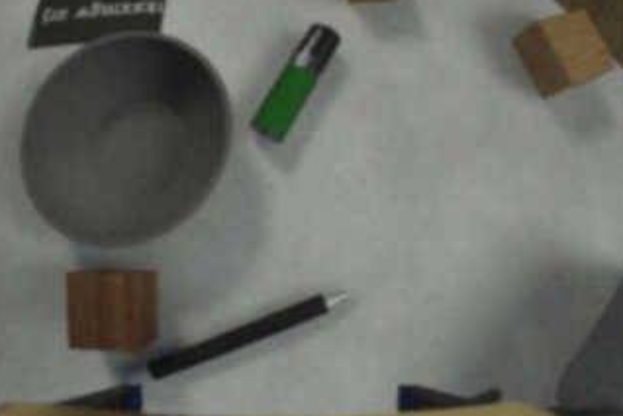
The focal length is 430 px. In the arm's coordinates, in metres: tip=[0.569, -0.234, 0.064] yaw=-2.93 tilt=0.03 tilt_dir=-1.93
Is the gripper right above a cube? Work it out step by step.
Cube: pixel (112, 311)
Spot straight below the gripper: (267, 357)
Error right in the image ~ -0.067 m
Error up in the image ~ 0.027 m
Image right, in the arm's axes = (cos(yaw), sin(yaw)) = (cos(-2.93), sin(-2.93)) = (-0.978, -0.210)
Image up, in the arm's axes = (-sin(yaw), cos(yaw)) = (0.210, -0.978)
Move = error right * image right + error up * image up = -0.067 * (-0.978, -0.210) + 0.027 * (0.210, -0.978) = (0.071, -0.012) m
Target = tip + move = (0.569, -0.234) + (0.071, -0.012) = (0.640, -0.246) m
Length of the move = sqrt(0.071**2 + (-0.012)**2) = 0.072 m
Lined up (within 0.02 m)? 0.072 >= 0.02, so no
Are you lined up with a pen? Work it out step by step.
Pen: pixel (238, 338)
Spot straight below the gripper: (267, 357)
Error right in the image ~ -0.015 m
Error up in the image ~ 0.011 m
Image right, in the arm's axes = (cos(yaw), sin(yaw)) = (cos(-2.93), sin(-2.93)) = (-0.978, -0.210)
Image up, in the arm's axes = (-sin(yaw), cos(yaw)) = (0.210, -0.978)
Move = error right * image right + error up * image up = -0.015 * (-0.978, -0.210) + 0.011 * (0.210, -0.978) = (0.017, -0.008) m
Target = tip + move = (0.569, -0.234) + (0.017, -0.008) = (0.586, -0.242) m
Length of the move = sqrt(0.017**2 + (-0.008)**2) = 0.019 m
Lined up (within 0.02 m)? 0.019 < 0.02, so yes
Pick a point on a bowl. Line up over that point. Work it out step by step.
Bowl: pixel (126, 140)
Spot straight below the gripper: (267, 357)
Error right in the image ~ -0.073 m
Error up in the image ~ 0.110 m
Image right, in the arm's axes = (cos(yaw), sin(yaw)) = (cos(-2.93), sin(-2.93)) = (-0.978, -0.210)
Image up, in the arm's axes = (-sin(yaw), cos(yaw)) = (0.210, -0.978)
Move = error right * image right + error up * image up = -0.073 * (-0.978, -0.210) + 0.110 * (0.210, -0.978) = (0.094, -0.092) m
Target = tip + move = (0.569, -0.234) + (0.094, -0.092) = (0.663, -0.326) m
Length of the move = sqrt(0.094**2 + (-0.092)**2) = 0.132 m
Lined up to begin with (within 0.02 m)? 0.132 >= 0.02, so no
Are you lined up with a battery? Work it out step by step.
Battery: pixel (294, 83)
Spot straight below the gripper: (267, 357)
Error right in the image ~ 0.012 m
Error up in the image ~ 0.132 m
Image right, in the arm's axes = (cos(yaw), sin(yaw)) = (cos(-2.93), sin(-2.93)) = (-0.978, -0.210)
Image up, in the arm's axes = (-sin(yaw), cos(yaw)) = (0.210, -0.978)
Move = error right * image right + error up * image up = 0.012 * (-0.978, -0.210) + 0.132 * (0.210, -0.978) = (0.016, -0.132) m
Target = tip + move = (0.569, -0.234) + (0.016, -0.132) = (0.585, -0.366) m
Length of the move = sqrt(0.016**2 + (-0.132)**2) = 0.133 m
Lined up (within 0.02 m)? 0.133 >= 0.02, so no
